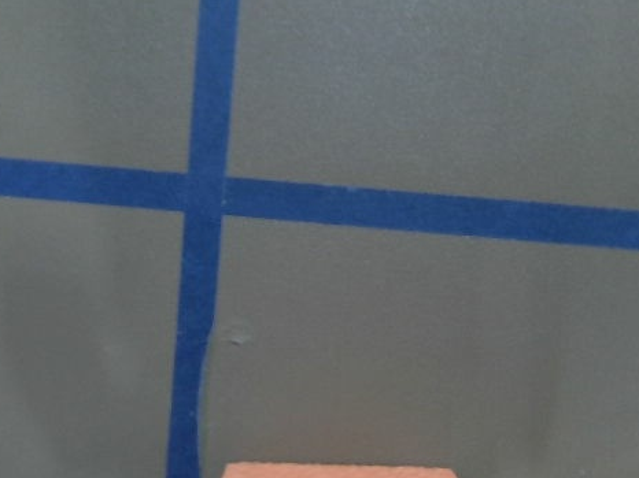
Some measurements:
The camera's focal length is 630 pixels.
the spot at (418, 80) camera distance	164 mm
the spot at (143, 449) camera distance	168 mm
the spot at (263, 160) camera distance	164 mm
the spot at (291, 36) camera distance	163 mm
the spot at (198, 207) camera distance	165 mm
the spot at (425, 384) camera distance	168 mm
